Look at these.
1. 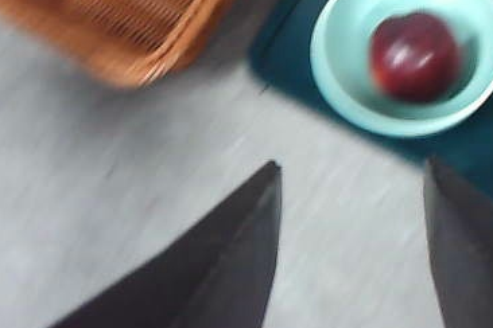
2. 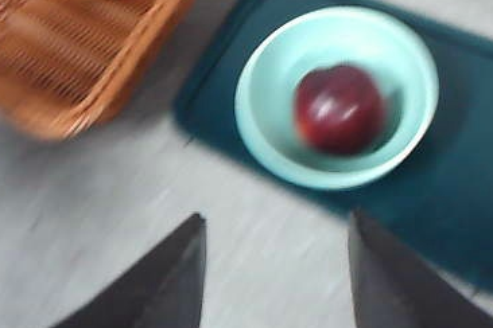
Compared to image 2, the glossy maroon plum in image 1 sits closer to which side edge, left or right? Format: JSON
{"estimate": "right"}
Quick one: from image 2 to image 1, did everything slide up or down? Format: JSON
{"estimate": "up"}
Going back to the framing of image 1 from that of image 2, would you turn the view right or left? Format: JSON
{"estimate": "left"}
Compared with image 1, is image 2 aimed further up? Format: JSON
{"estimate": "yes"}
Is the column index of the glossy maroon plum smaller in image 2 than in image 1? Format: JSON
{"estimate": "yes"}
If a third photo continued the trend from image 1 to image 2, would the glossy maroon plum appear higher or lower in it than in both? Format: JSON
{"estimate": "lower"}
